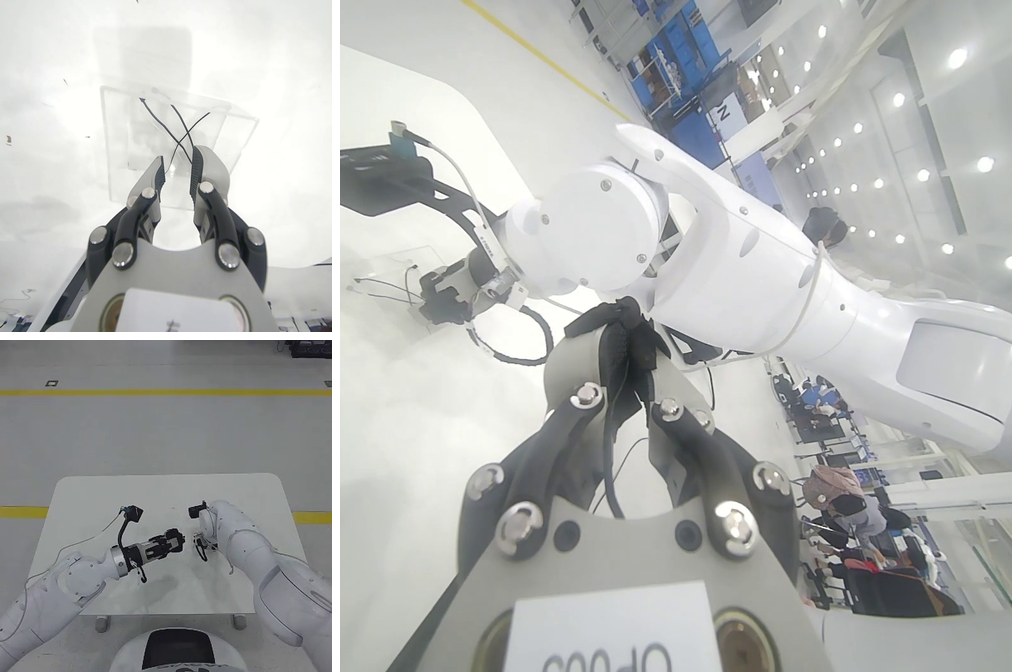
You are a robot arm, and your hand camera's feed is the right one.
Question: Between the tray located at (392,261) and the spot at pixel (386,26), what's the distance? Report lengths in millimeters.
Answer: 1906

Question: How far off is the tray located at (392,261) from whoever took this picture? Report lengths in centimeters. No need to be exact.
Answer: 28

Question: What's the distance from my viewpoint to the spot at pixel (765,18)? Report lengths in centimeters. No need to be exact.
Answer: 483

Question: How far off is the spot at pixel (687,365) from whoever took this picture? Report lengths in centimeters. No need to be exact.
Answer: 275

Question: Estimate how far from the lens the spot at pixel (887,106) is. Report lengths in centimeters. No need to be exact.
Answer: 521

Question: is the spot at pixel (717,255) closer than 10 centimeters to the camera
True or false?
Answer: false

